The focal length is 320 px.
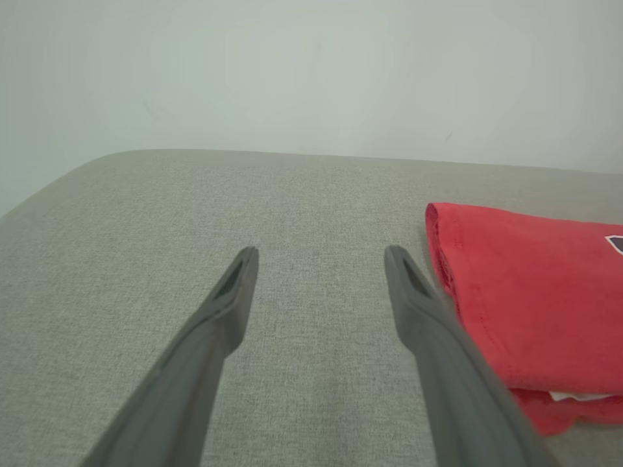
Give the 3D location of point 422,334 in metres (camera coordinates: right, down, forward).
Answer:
(0.027, 0.025, 0.075)

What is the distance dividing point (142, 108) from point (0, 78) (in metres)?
0.269

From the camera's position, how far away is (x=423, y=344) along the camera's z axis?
75 mm

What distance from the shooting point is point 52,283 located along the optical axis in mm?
235

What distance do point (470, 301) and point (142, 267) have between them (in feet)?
0.789

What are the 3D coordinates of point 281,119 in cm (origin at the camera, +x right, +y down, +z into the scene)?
(-5.7, -22.6, 63.2)

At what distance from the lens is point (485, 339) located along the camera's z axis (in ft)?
0.561

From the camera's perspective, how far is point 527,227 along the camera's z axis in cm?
25.8

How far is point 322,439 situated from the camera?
15.8 centimetres

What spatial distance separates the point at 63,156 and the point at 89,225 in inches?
20.02

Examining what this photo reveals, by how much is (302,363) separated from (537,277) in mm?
174

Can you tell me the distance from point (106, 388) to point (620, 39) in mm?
891

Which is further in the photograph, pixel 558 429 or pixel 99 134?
pixel 99 134

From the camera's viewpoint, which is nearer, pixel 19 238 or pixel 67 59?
pixel 19 238

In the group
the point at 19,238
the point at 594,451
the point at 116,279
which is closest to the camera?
the point at 594,451

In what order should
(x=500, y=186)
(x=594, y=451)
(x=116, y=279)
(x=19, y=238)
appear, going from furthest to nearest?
(x=500, y=186)
(x=19, y=238)
(x=116, y=279)
(x=594, y=451)

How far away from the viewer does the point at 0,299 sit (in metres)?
0.223

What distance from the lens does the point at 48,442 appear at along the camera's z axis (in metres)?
0.152

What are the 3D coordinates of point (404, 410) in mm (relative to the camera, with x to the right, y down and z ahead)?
(52, 99, 169)

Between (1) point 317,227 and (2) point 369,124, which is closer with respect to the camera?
(1) point 317,227

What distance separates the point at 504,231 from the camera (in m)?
0.251

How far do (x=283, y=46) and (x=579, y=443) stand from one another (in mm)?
640

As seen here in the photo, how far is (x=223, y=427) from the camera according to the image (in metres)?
0.162
